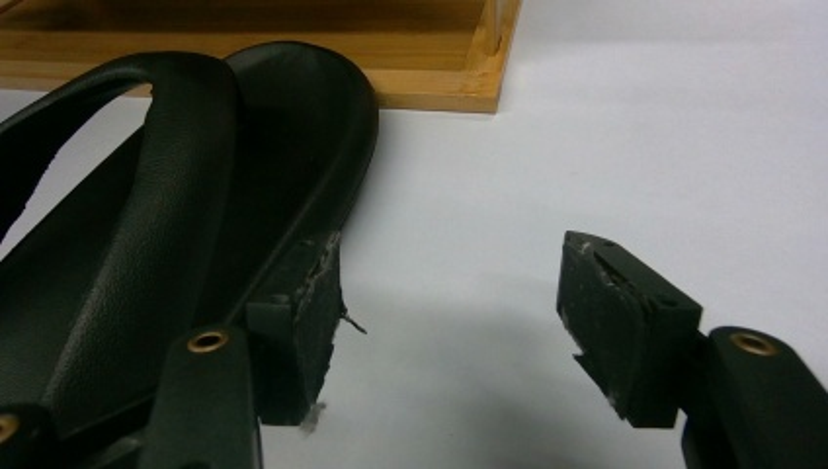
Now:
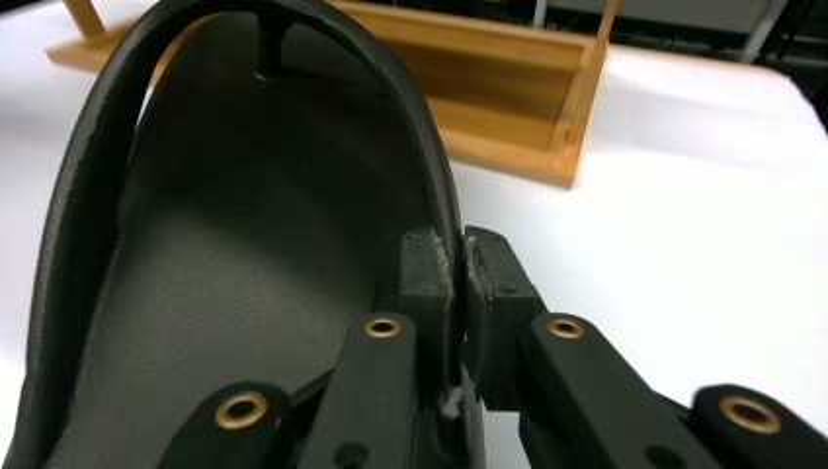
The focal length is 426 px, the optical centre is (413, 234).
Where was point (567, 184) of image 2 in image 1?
[490, 108]
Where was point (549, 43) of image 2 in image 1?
out of view
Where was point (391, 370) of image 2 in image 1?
on the gripper
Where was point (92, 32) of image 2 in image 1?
out of view
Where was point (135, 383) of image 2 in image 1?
out of view
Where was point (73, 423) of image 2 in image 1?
out of view
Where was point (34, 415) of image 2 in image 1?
out of view
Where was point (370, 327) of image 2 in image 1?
on the gripper
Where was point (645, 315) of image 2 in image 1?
hidden
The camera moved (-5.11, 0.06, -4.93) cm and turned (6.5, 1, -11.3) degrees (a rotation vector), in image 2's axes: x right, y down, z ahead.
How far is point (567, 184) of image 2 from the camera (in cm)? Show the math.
Same point in image 1: (490, 108)
Lens distortion: small
Corrected for the turn = (490, 108) rotated by (-6.5, -1, 11.3) degrees = (498, 175)
Parallax in x = 498 − 567 = -69 px
Pixels from centre = 498 − 413 = 85 px
Depth = (focal length × move right − pixels from centre × move ahead) / parallax = (426 × (-5.11) − 85 × (-4.93)) / (-69) = (-2176.86 − (-419.05)) / (-69) = -1757.81 / (-69) = 25.5 cm
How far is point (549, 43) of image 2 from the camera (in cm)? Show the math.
Same point in image 1: out of view, so can't triangulate
Depth ≈ 39.8 cm
